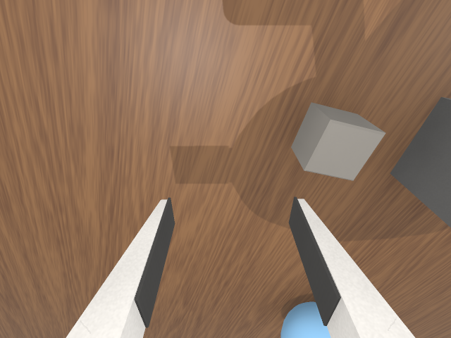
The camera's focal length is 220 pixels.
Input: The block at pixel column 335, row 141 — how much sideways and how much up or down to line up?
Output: 46 millimeters to the right, 26 millimeters up
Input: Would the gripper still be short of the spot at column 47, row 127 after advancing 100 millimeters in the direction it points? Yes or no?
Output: No
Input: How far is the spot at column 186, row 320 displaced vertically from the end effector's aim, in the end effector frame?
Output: 207 millimeters down
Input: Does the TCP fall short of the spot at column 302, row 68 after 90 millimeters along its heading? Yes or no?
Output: No
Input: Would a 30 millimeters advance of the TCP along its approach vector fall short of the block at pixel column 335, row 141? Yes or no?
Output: No
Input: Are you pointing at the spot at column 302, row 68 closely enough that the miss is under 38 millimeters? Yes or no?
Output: No
